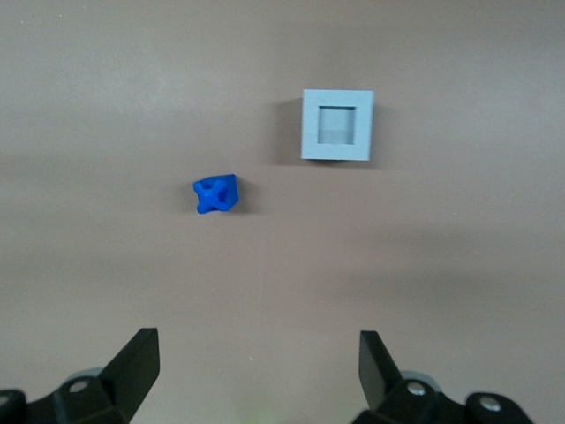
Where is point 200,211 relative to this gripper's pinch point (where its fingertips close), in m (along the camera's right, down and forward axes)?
(-0.110, -0.055, 0.321)

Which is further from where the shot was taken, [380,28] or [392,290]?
[392,290]

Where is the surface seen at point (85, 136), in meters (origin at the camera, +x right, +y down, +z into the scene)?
(-0.323, -0.122, 0.541)

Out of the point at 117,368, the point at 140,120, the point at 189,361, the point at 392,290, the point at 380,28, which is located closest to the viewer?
the point at 117,368

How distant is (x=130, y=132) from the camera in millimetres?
539

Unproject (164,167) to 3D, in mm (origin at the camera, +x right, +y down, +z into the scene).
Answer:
(-197, -73, 548)

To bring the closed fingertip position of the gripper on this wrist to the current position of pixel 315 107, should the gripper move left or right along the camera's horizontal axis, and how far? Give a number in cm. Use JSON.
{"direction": "right", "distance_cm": 4.8}

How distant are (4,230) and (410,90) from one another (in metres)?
0.707

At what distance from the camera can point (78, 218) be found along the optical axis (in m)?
0.568

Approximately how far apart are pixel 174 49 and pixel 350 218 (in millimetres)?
380

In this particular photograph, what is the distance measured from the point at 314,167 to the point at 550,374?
558mm

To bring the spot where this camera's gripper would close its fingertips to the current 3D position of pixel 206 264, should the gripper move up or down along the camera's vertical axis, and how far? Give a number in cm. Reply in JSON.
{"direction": "down", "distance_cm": 3.5}

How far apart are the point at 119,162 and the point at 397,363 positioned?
58.8 cm

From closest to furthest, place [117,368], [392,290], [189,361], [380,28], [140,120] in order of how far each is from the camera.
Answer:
[117,368] → [380,28] → [140,120] → [392,290] → [189,361]

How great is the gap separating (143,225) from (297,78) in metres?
0.346

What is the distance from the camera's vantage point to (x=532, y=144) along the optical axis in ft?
1.723

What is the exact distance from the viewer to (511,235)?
55.4 centimetres

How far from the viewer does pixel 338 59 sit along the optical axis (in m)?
0.509

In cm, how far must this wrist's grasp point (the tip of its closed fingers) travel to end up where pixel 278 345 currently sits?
48.6

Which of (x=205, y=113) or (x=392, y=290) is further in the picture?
(x=392, y=290)

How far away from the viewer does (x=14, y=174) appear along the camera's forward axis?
556 mm

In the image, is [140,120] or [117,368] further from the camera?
[140,120]

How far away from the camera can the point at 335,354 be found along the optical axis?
23.81 inches

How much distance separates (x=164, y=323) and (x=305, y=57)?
0.504 meters

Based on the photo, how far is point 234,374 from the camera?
618 millimetres

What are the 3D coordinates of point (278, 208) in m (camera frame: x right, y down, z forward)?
(-0.013, -0.007, 0.556)

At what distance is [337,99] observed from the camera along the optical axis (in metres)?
0.446
